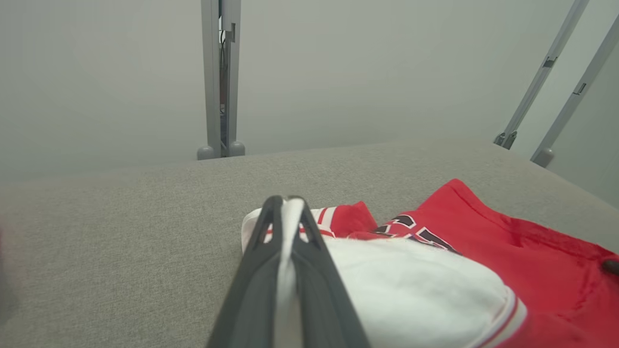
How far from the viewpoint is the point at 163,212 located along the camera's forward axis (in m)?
0.291

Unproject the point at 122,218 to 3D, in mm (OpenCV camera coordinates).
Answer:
(-187, 44, 276)

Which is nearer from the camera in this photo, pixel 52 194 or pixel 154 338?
pixel 154 338

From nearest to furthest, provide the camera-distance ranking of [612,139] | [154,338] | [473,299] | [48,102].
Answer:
[473,299] → [154,338] → [48,102] → [612,139]

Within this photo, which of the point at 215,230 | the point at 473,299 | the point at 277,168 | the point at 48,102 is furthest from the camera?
the point at 48,102

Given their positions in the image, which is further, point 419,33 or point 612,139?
point 612,139

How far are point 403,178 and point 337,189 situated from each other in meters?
0.109

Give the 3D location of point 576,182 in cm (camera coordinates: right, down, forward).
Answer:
(82.4, 2.6, 92.4)

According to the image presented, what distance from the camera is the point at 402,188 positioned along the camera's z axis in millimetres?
392

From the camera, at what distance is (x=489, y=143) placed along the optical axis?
24.20 inches

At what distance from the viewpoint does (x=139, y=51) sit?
51.6 cm

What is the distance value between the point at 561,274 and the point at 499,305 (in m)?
0.218

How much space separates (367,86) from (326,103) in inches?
4.53

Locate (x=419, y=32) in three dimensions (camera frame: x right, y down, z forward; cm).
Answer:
(26.8, -34.6, 73.6)

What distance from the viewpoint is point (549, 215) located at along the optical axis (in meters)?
0.399

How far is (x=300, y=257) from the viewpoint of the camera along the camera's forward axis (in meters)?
0.076

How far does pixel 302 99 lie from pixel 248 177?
398 mm

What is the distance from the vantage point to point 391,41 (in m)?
0.721

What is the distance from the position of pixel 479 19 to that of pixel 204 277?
89.8 centimetres

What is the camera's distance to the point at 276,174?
1.268 ft

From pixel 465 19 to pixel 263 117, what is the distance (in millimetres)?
570

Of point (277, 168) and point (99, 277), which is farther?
point (277, 168)

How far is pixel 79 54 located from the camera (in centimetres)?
47.8
